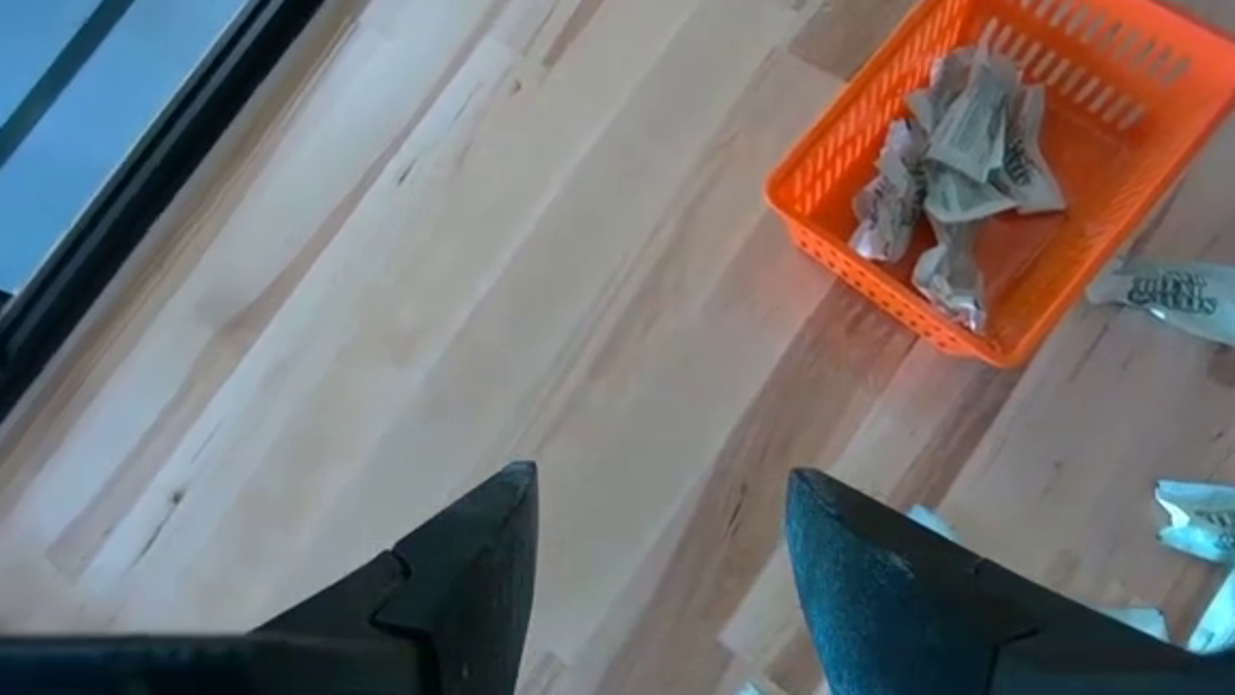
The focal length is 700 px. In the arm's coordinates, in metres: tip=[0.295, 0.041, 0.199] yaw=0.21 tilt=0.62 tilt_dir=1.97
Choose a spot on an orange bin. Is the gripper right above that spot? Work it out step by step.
Orange bin: at (1147, 76)
Where the gripper would land: (696, 545)
Gap right in the image ≈ 0.189 m
Gap up in the image ≈ 0.183 m
Image right, in the arm's axes = (cos(yaw), sin(yaw)) = (cos(0.21), sin(0.21)) = (0.978, 0.208)
Image up, in the arm's axes = (-sin(yaw), cos(yaw)) = (-0.208, 0.978)
Move = gap right × image right + gap up × image up = 0.189 × (0.978, 0.208) + 0.183 × (-0.208, 0.978) = (0.147, 0.218) m
Target = tip + move = (0.295, 0.041) + (0.147, 0.218) = (0.442, 0.259) m
Length of the move = √(0.147² + 0.218²) = 0.263 m
Lined up (within 0.02 m)? 0.263 ≥ 0.02, so no
